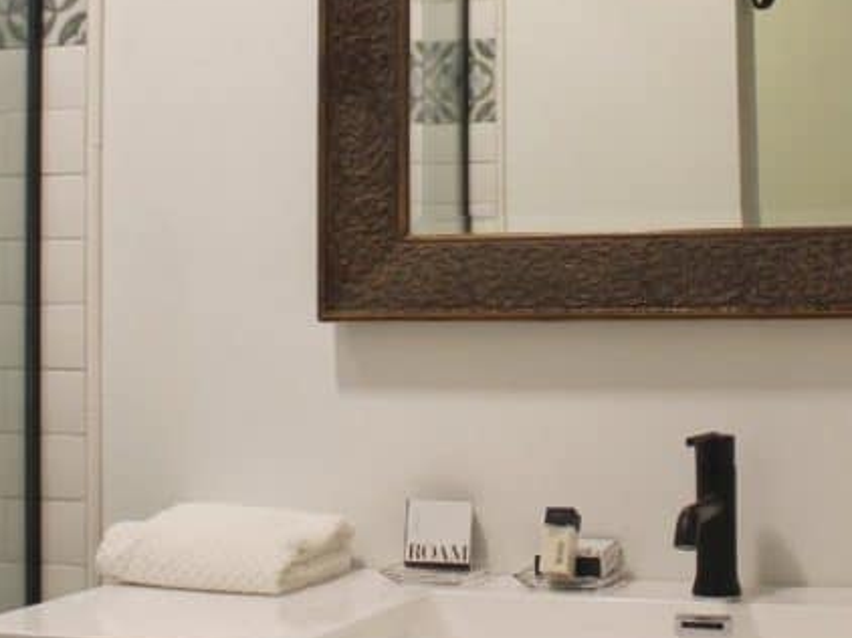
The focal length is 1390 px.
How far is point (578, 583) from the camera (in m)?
1.68
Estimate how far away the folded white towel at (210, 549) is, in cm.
172.3
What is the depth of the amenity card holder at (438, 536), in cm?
177.9
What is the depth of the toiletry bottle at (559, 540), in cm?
166.4
